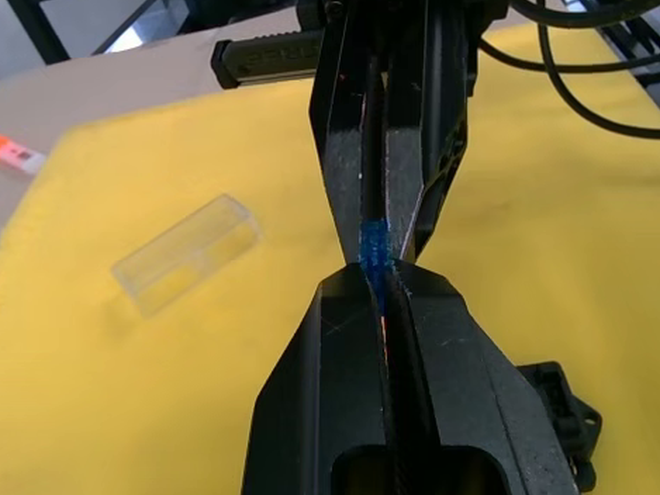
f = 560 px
camera depth of the surface at x=650, y=2 = 13.8 centimeters
measured distance the surface at x=370, y=267 to the surface at x=360, y=169 = 3.1 centimeters
the surface at x=470, y=324 / the surface at x=588, y=383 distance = 19.5 centimeters
viewer distance to the surface at x=588, y=383 = 24.0 centimeters
the surface at x=476, y=390 camera range = 6.6 centimeters
Distance (the surface at x=415, y=114, the surface at x=650, y=2) = 7.1 centimeters
